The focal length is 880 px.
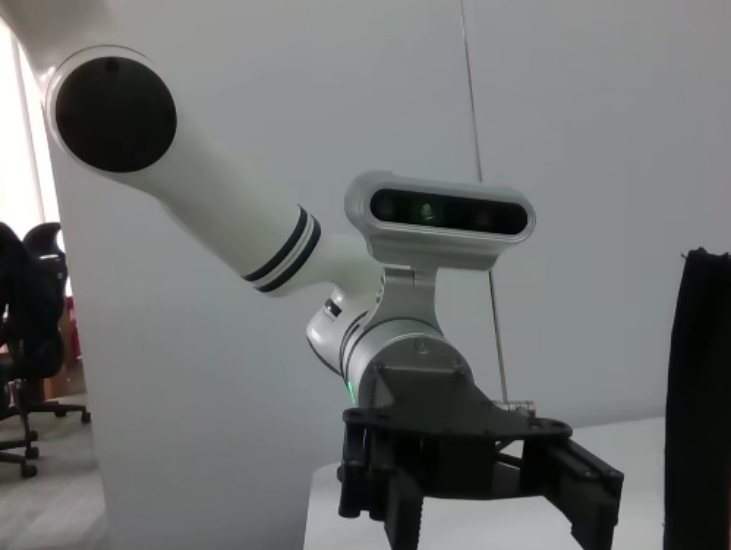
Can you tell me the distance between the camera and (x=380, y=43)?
82.9 centimetres

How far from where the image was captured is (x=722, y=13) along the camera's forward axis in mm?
824

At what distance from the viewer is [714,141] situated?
0.833 meters

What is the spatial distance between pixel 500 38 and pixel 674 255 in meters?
0.265

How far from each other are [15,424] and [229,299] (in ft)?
12.398

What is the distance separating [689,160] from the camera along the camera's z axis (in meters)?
0.835

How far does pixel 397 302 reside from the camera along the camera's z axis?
0.516 meters

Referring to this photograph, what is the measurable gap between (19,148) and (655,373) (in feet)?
14.635

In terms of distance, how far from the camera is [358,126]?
32.90 inches

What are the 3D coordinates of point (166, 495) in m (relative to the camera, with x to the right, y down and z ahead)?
(-0.190, 0.210, 0.863)

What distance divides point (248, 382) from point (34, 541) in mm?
2250

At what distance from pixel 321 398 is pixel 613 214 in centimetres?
33.1

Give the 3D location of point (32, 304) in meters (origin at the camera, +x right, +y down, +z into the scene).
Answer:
(-1.356, 0.121, 3.741)

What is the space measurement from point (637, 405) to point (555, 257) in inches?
6.55

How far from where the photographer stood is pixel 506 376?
0.855m

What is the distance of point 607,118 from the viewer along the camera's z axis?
833 millimetres

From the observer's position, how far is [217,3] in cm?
82.6

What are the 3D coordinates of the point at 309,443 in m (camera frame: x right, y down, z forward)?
(-0.054, 0.163, 0.860)
